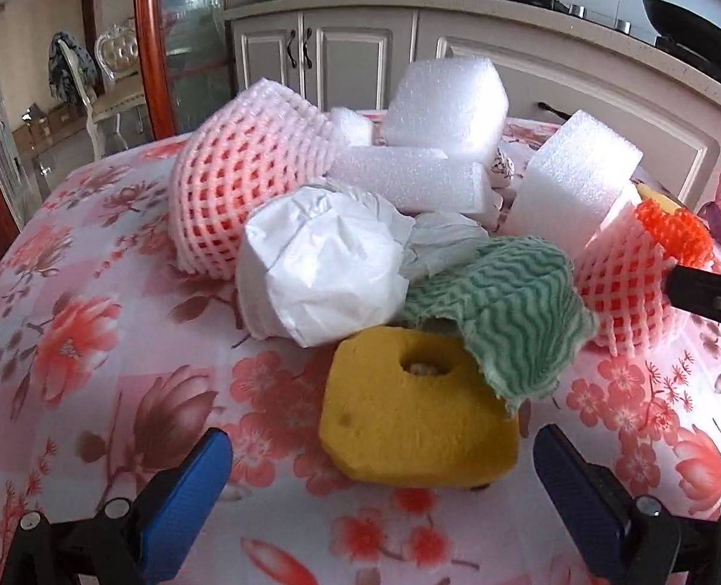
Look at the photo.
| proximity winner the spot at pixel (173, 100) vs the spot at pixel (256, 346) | the spot at pixel (256, 346) |
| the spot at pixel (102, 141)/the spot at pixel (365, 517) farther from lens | the spot at pixel (102, 141) |
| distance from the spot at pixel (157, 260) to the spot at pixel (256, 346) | 11.0 cm |
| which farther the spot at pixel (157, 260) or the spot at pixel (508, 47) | the spot at pixel (508, 47) |
